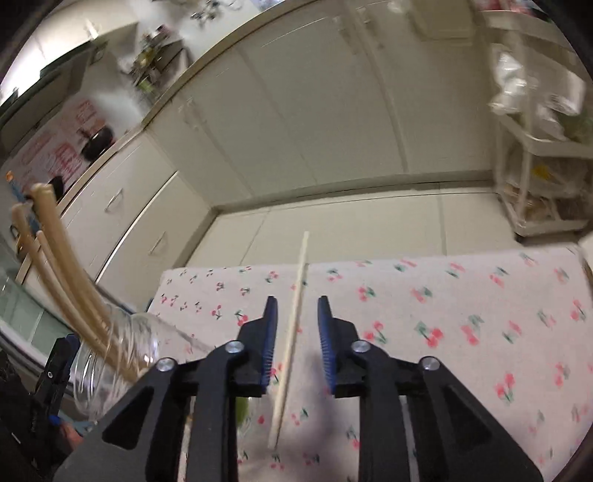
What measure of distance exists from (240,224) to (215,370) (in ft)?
3.97

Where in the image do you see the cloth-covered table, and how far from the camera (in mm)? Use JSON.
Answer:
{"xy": [444, 296], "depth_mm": 131}

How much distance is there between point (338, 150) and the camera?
79.6 centimetres

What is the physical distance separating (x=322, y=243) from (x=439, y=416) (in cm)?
81.7

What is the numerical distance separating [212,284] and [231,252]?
2.868 feet

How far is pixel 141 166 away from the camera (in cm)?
95.3

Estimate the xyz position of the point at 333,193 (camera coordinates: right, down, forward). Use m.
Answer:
(0.157, -0.246, 0.999)

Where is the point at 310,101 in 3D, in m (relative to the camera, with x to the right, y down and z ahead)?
(0.039, -0.496, 0.658)

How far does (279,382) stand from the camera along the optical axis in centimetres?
14.7

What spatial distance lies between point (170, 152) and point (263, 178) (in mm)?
591

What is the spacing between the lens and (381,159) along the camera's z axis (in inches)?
29.98

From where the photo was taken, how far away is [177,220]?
3.850 ft

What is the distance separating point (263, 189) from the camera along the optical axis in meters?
1.11

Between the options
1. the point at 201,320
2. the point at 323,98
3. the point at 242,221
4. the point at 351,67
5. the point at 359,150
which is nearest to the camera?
the point at 201,320

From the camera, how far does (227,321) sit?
213 mm

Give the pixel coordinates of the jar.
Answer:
(111, 356)

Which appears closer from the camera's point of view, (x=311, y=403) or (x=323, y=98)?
(x=311, y=403)

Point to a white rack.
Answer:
[533, 148]

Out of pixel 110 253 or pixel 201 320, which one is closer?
pixel 201 320

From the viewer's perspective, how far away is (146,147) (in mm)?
963
